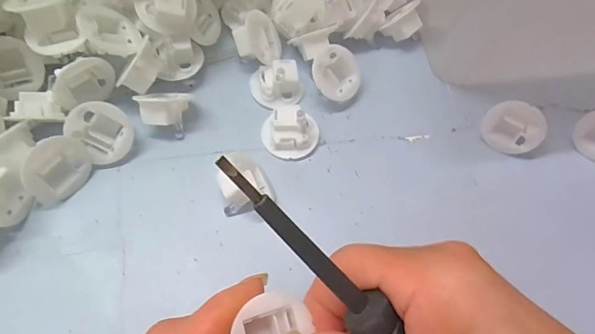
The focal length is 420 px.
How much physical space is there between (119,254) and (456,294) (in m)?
0.160

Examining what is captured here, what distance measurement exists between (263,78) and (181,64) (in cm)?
4.8

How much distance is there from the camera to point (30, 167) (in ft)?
0.667

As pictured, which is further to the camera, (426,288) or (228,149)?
(228,149)

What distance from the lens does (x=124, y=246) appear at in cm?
21.3

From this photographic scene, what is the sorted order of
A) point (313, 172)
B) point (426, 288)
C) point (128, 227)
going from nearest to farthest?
1. point (426, 288)
2. point (128, 227)
3. point (313, 172)

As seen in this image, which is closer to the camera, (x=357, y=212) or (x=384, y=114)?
(x=357, y=212)

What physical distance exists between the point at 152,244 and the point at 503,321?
16.2cm

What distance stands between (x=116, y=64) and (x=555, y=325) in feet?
0.761

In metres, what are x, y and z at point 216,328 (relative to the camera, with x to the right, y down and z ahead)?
(-0.029, 0.058, 0.152)

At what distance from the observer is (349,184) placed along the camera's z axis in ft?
0.784

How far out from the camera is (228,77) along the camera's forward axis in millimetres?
267

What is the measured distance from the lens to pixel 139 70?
0.228 meters

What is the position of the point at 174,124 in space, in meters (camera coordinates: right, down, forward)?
(-0.069, -0.024, 0.236)

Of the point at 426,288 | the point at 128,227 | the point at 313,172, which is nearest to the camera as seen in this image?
the point at 426,288

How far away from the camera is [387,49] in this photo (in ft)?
0.933

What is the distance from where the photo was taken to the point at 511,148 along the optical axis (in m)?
0.250

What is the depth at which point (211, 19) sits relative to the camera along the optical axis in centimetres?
26.5

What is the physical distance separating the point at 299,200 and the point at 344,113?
0.064 m

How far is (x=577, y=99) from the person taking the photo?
0.887ft

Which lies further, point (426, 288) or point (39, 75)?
point (39, 75)

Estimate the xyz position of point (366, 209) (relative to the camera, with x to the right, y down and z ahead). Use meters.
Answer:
(0.038, 0.023, 0.233)

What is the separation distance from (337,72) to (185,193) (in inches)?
4.45
